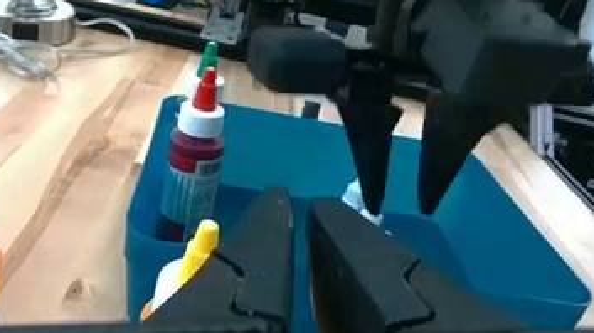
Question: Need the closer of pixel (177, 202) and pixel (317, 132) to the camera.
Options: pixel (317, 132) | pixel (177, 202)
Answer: pixel (177, 202)

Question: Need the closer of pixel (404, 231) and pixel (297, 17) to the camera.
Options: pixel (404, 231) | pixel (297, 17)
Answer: pixel (404, 231)

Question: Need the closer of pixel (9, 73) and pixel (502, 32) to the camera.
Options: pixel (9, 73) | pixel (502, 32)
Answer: pixel (502, 32)

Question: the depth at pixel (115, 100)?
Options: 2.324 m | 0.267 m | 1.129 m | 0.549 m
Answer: 0.549 m

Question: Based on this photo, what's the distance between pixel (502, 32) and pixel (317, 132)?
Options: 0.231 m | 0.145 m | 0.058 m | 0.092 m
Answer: 0.231 m

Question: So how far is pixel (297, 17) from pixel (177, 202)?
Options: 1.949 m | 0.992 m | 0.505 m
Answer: 0.505 m

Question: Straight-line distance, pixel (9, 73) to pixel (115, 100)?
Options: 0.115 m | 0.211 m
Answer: 0.115 m

